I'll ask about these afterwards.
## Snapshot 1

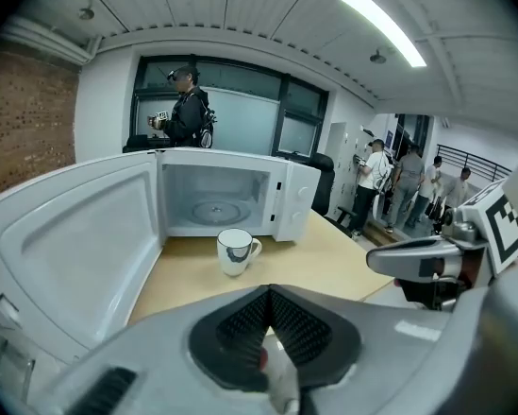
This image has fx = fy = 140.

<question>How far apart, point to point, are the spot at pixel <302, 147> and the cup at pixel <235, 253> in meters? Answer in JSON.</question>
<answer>{"result_m": 2.88}</answer>
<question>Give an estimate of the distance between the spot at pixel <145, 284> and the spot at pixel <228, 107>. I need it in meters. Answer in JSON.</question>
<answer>{"result_m": 2.62}</answer>
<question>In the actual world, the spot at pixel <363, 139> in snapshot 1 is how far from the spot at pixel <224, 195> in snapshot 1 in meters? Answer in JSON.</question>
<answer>{"result_m": 2.97}</answer>
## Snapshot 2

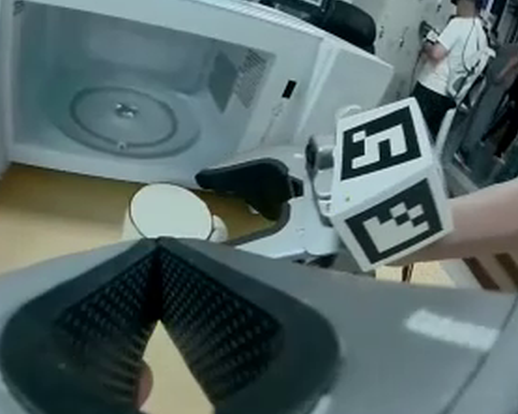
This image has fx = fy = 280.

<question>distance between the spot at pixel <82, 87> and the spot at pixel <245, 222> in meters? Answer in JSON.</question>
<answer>{"result_m": 0.34}</answer>
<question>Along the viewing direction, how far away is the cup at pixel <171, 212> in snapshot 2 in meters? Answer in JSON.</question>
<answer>{"result_m": 0.24}</answer>
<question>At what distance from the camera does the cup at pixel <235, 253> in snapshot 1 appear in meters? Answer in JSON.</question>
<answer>{"result_m": 0.27}</answer>
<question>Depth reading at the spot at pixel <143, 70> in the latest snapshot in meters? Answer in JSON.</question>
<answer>{"result_m": 0.47}</answer>
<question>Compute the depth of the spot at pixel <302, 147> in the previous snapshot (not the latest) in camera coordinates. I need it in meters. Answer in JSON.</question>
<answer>{"result_m": 2.68}</answer>
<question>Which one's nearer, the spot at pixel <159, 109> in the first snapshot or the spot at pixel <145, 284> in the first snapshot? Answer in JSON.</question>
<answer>{"result": "spot at pixel <145, 284> in the first snapshot"}</answer>
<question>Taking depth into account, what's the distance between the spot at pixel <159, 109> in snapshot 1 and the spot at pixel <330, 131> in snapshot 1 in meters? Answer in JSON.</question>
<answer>{"result_m": 3.03}</answer>
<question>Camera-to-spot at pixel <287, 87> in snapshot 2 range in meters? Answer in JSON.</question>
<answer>{"result_m": 0.31}</answer>
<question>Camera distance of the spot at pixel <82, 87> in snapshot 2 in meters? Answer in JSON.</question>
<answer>{"result_m": 0.37}</answer>
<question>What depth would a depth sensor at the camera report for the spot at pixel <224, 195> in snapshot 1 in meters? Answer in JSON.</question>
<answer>{"result_m": 0.64}</answer>
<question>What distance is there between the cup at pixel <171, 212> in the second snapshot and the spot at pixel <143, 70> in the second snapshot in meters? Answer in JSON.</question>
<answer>{"result_m": 0.38}</answer>
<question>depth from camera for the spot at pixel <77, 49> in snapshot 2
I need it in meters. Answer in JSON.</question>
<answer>{"result_m": 0.38}</answer>
